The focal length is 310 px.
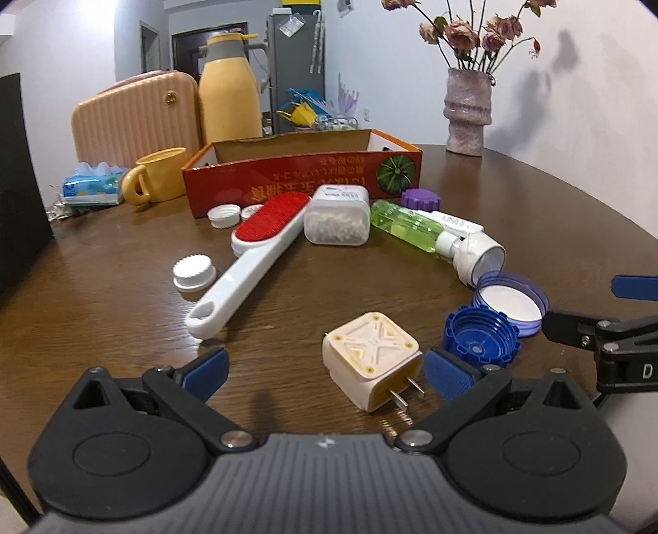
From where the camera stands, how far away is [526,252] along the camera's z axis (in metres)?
0.303

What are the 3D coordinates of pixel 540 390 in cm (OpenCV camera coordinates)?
(6.4, 3.5, 7.2)

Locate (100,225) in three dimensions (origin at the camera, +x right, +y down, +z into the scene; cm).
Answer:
(-37.7, -8.1, 40.5)

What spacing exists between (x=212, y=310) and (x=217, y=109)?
52.8 centimetres

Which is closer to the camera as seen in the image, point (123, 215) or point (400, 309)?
point (400, 309)

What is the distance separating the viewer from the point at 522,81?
0.639 metres

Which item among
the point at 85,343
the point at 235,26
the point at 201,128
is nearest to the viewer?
the point at 85,343

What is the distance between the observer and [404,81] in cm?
135.1

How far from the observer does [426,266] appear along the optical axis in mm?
279

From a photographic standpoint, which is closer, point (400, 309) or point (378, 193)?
point (400, 309)

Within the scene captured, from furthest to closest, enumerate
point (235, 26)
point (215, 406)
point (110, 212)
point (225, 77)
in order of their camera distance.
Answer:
point (235, 26) → point (225, 77) → point (110, 212) → point (215, 406)

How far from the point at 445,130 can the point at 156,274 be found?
4.121 feet

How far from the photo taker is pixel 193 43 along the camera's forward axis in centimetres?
332.8

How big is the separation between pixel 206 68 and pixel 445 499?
2.405ft

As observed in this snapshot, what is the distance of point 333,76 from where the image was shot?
2.412m

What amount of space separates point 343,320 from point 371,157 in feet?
0.829

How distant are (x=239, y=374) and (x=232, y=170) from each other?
0.892ft

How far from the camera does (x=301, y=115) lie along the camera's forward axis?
2.537 meters

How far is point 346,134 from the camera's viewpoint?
22.53 inches

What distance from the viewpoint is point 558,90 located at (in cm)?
52.6

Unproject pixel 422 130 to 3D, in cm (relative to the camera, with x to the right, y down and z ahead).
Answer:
(45.8, -69.2, 131.5)

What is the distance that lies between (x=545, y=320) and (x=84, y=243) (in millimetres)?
541

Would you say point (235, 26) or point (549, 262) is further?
point (235, 26)
